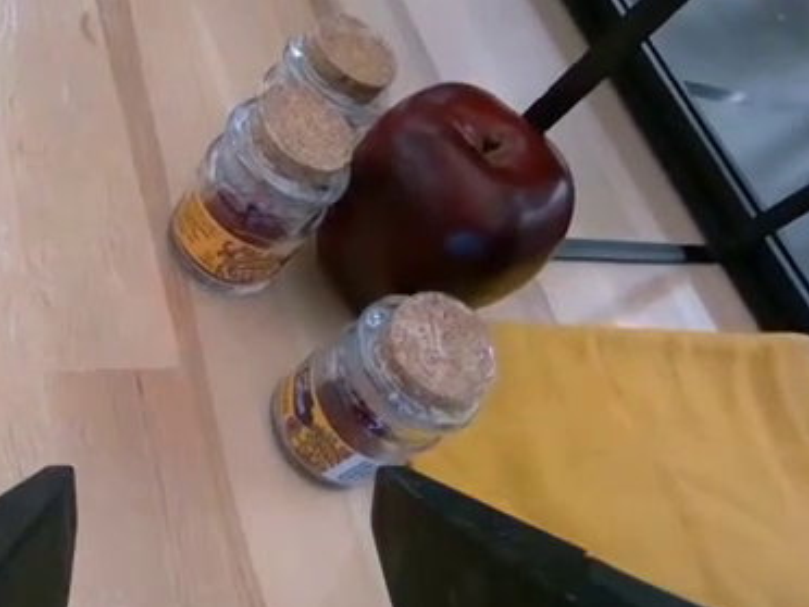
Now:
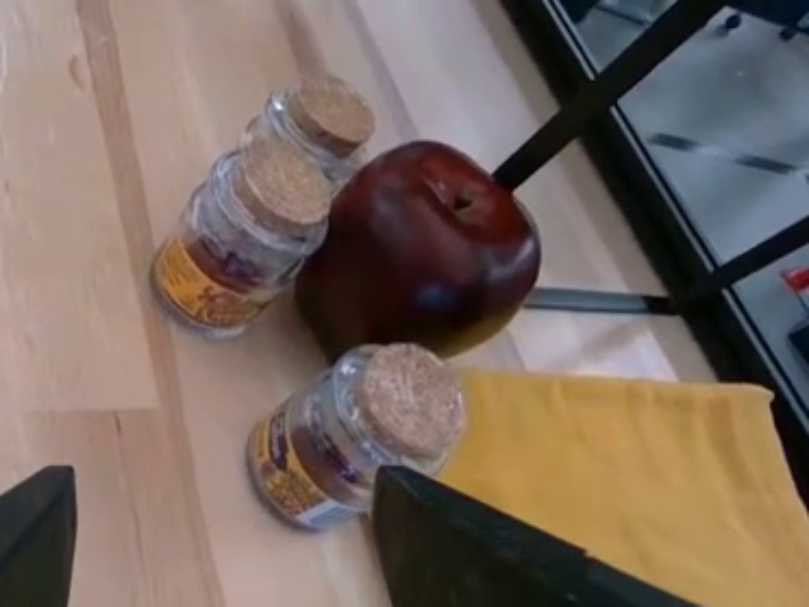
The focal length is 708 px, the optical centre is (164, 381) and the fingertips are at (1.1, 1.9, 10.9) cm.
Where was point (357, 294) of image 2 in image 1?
[382, 244]
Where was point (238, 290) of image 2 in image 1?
[258, 244]
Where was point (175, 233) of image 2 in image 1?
[192, 188]
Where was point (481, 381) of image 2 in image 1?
[512, 335]
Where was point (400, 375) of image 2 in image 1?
[428, 324]
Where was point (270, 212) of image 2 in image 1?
[290, 159]
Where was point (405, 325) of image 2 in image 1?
[432, 274]
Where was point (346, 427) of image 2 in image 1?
[373, 380]
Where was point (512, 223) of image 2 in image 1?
[544, 164]
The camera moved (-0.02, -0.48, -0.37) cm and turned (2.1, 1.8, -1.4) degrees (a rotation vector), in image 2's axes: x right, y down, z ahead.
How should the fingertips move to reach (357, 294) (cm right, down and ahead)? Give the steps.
Same point in image 1: (382, 244)
Lens distortion: small
Corrected for the turn = (382, 244) rotated by (-2.1, -1.8, 1.4) degrees = (360, 277)
Parallax in y = 277 - 294 = -17 px
Pixels from centre = 277 - 381 = -104 px
Depth = (focal length × move down - pixels from centre × move ahead) / parallax = (708 × (-0.48) - (-104) × (-0.37)) / (-17) = (-339.84 - 38.48) / (-17) = -378.32 / (-17) = 22.3 cm
Right of the camera = (x - centre x) × depth / focal length = (357 - 164) × 22.3 / 708 = 6.1 cm
Down from the camera = (y - centre y) × depth / focal length = (294 - 381) × 22.3 / 708 = -2.7 cm
Offset = (right, down, depth) - fingertips = (6.1, -2.7, 22.3) - (1.1, 1.9, 10.9) = (5.0, -4.6, 11.4) cm
Between the fingers? no
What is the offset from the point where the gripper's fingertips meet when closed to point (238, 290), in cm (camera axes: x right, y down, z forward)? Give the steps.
Same point in image 1: (258, 244)
Lens distortion: small
Corrected for the turn = (258, 244) rotated by (-2.1, -1.8, 1.4) degrees = (238, 273)
Parallax in y = 273 - 290 = -17 px
Pixels from centre = 273 - 381 = -108 px
Depth = (focal length × move down - pixels from centre × move ahead) / parallax = (708 × (-0.48) - (-108) × (-0.37)) / (-17) = (-339.84 - 39.96) / (-17) = -379.8 / (-17) = 22.3 cm
Right of the camera = (x - centre x) × depth / focal length = (238 - 164) × 22.3 / 708 = 2.3 cm
Down from the camera = (y - centre y) × depth / focal length = (290 - 381) × 22.3 / 708 = -2.9 cm
Offset = (right, down, depth) - fingertips = (2.3, -2.9, 22.3) - (1.1, 1.9, 10.9) = (1.2, -4.8, 11.4) cm
Between the fingers? no
